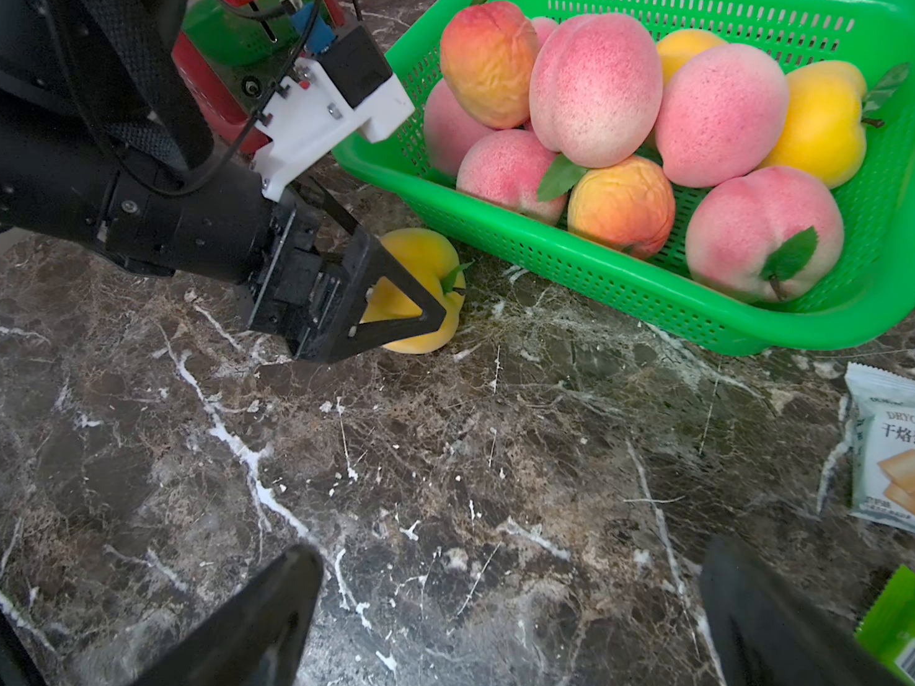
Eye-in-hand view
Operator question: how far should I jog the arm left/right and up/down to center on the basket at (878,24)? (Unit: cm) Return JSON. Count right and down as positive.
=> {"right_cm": 23.4, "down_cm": -13.0}
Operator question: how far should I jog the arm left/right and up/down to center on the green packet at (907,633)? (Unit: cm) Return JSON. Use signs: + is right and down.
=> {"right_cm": 18.0, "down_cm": 11.6}
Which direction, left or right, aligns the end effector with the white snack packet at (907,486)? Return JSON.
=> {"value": "right"}
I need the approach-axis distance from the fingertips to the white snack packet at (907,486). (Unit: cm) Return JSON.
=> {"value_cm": 9.8}
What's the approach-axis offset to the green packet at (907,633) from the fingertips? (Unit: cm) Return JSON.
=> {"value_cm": 5.1}
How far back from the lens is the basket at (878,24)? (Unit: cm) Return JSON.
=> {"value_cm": 27.0}
